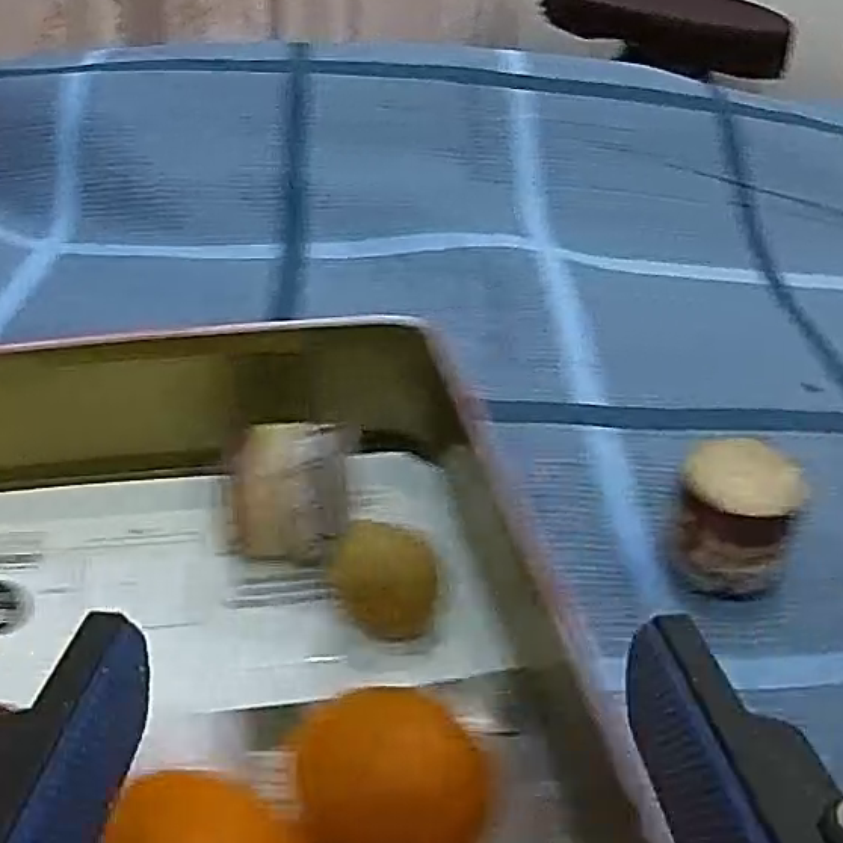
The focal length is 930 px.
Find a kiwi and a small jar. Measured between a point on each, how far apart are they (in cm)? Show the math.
Kiwi: pixel (384, 582), depth ≈ 20.1 cm
Small jar: pixel (734, 512), depth ≈ 21.3 cm
Difference across the image ≈ 8.6 cm
Depth difference = 21.3 - 20.1 = 1.2 cm
Total distance = sqrt(difference across the image^2 + depth difference^2) = sqrt(8.6^2 + 1.2^2) = 8.7 cm
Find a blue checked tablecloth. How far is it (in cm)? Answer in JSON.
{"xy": [827, 283], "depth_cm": 37.4}
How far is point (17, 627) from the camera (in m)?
0.203
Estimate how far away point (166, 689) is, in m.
0.194
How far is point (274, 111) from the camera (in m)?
0.403
